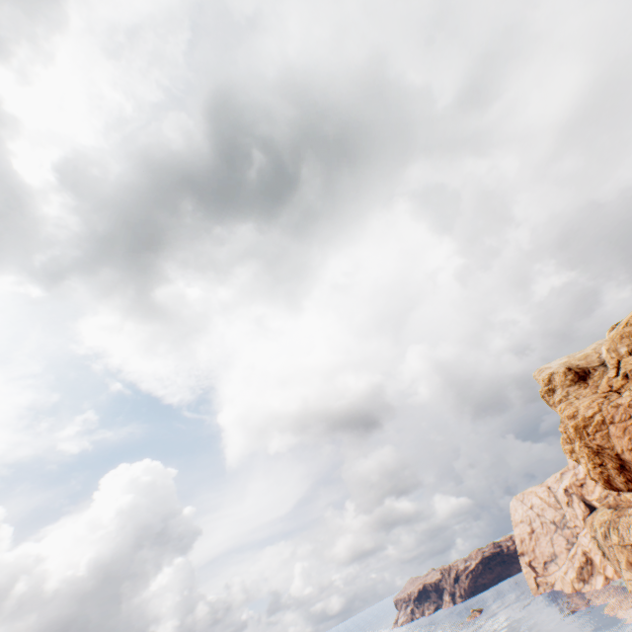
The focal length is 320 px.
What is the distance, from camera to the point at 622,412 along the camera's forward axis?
145 ft

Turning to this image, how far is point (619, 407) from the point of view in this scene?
146 ft

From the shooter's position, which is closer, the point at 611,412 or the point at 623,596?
the point at 611,412

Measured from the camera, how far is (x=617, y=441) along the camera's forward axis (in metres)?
44.0

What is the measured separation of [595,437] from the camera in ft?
152

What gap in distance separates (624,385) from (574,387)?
9556 millimetres

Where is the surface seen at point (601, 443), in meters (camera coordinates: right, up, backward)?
(41.45, -18.54, -45.81)

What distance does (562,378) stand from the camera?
59.3m

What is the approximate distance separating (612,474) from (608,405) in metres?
10.1

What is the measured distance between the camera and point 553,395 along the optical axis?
6066 centimetres

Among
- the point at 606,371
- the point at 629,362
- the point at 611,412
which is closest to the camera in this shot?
the point at 611,412

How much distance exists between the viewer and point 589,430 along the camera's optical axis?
47375 millimetres

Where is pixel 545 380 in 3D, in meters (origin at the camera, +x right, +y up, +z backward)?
(45.14, -12.72, -62.12)

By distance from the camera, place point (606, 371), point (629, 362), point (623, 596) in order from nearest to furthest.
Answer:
point (629, 362) → point (606, 371) → point (623, 596)

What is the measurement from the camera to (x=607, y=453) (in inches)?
1791

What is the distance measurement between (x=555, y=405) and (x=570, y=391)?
4.08m

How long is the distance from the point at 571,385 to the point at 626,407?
15001mm

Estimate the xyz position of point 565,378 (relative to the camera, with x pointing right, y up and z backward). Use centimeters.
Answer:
(4646, -1168, -5888)

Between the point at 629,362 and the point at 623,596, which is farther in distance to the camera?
the point at 623,596

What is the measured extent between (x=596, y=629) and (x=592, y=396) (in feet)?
207

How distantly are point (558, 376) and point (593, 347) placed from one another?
1057 centimetres

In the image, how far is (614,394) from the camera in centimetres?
4816

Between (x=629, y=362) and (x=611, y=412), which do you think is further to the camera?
(x=629, y=362)
